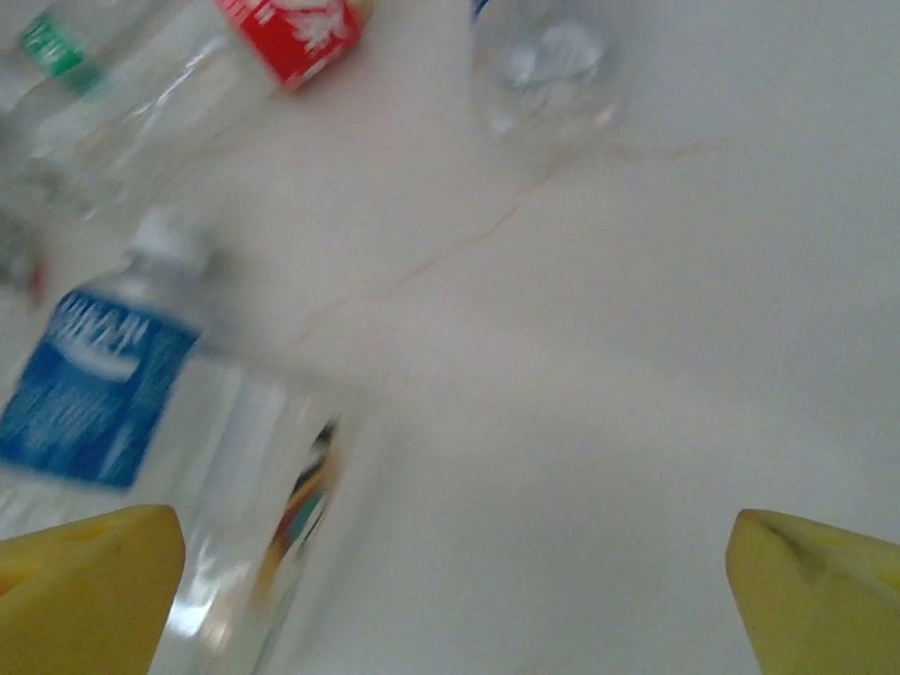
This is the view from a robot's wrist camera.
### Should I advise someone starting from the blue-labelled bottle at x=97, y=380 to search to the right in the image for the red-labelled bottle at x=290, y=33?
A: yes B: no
A

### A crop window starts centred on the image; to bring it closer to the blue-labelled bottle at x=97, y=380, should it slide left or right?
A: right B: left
B

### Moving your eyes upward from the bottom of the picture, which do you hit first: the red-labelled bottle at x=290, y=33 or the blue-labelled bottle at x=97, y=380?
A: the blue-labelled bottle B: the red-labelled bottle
A

